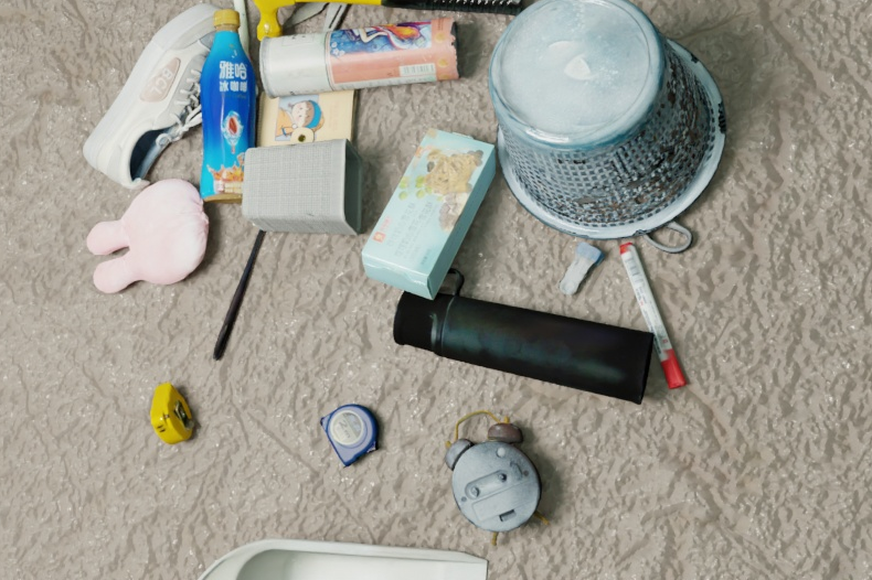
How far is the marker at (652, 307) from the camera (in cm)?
97.8
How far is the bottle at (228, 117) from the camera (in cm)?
114.8
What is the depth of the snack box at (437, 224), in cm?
103.3
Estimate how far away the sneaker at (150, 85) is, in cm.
118.3
